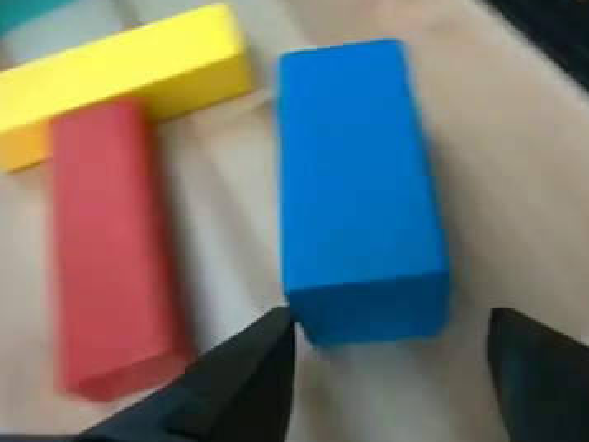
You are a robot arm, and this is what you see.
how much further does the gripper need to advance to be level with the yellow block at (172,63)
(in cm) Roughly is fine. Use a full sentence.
Along where the gripper points, the separation between its tips and the yellow block at (172,63) is 6 centimetres.
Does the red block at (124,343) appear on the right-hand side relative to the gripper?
no
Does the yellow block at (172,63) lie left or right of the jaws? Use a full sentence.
In the photo, the yellow block at (172,63) is found to the left of the gripper.
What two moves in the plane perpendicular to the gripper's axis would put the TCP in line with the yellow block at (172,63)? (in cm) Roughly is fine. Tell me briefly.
Go 6 centimetres to the left and 5 centimetres up.
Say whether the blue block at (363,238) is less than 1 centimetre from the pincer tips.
no
